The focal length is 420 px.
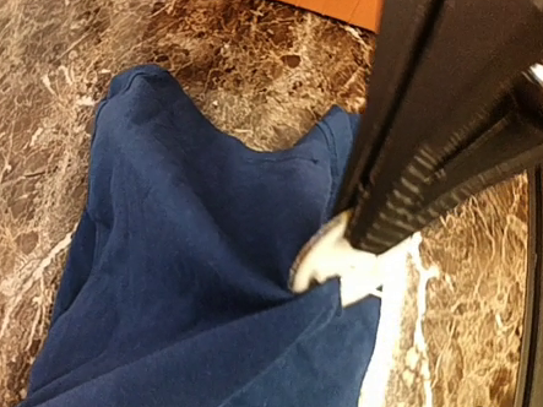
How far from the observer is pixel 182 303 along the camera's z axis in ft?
0.745

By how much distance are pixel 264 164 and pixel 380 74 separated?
0.193 metres

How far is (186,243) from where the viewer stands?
9.08 inches

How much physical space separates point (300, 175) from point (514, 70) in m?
0.213

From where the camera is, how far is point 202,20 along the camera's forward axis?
0.344 meters

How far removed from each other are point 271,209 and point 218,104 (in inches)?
3.89

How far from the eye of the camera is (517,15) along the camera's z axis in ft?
0.200

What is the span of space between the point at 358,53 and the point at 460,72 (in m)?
0.308

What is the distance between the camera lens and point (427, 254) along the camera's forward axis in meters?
0.292

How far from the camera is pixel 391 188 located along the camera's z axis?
94 millimetres

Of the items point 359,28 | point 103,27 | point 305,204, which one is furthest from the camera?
point 359,28

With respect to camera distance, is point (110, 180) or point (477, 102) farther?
point (110, 180)

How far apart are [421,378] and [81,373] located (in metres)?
0.215

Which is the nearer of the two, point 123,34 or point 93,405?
point 93,405

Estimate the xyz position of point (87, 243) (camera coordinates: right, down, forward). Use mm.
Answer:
(-115, 24, 246)

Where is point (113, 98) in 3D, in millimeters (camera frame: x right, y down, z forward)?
(-109, -71, 269)

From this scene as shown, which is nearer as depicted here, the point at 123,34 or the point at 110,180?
the point at 110,180

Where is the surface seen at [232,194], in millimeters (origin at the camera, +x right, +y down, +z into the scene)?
(-25, -6, 265)

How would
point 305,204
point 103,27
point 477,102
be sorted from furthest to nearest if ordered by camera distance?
point 103,27 → point 305,204 → point 477,102

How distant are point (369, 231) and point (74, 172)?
23.6cm

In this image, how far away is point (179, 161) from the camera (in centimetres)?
25.4

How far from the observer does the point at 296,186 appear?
27.5 centimetres

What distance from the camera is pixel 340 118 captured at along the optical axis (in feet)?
1.041
